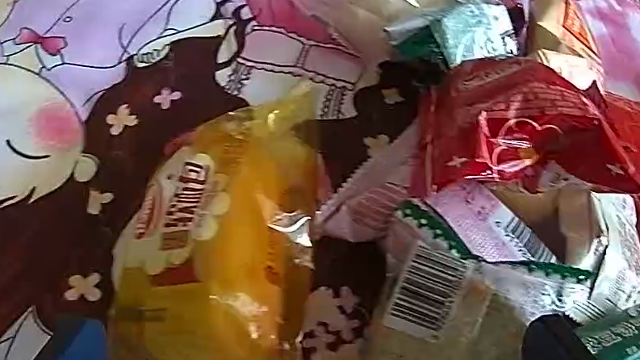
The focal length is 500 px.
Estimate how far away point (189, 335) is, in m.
0.117
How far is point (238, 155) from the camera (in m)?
0.145
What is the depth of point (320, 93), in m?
0.221
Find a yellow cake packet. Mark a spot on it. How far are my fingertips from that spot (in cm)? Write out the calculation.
Where the fingertips would meet: pixel (309, 307), depth ≈ 13.1 cm
Yellow cake packet: pixel (225, 252), depth ≈ 12.4 cm
Forward = object depth - fingertip depth = 12.4 - 13.1 = -0.7 cm
Right of the fingertips ≈ -2.1 cm
Down from the fingertips ≈ -1.6 cm
Straight-line distance = √(forward² + right² + down²) = √((-0.7)² + (-2.1)² + (-1.6)²) = 2.7 cm
